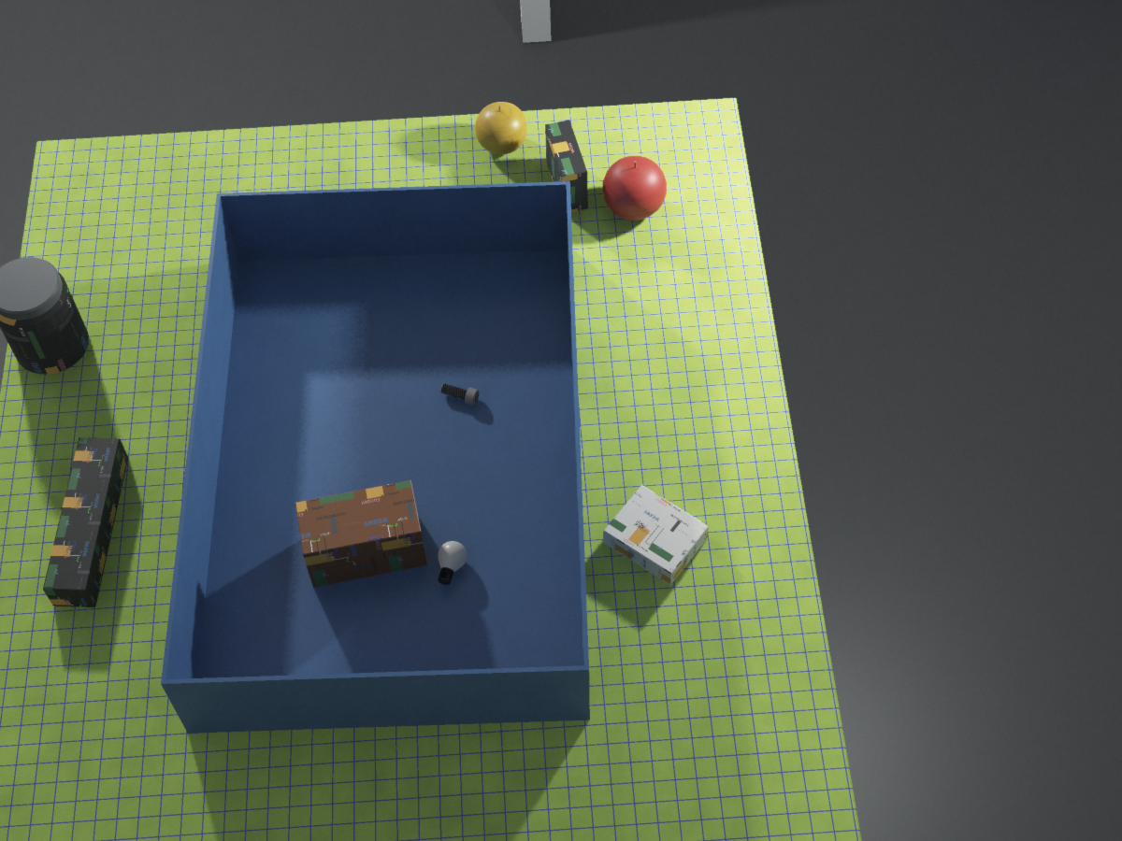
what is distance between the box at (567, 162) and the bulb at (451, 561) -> 0.53 metres
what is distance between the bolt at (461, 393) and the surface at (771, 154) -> 1.59 metres
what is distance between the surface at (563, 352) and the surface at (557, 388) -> 0.05 metres
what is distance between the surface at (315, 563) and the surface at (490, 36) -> 2.01 metres
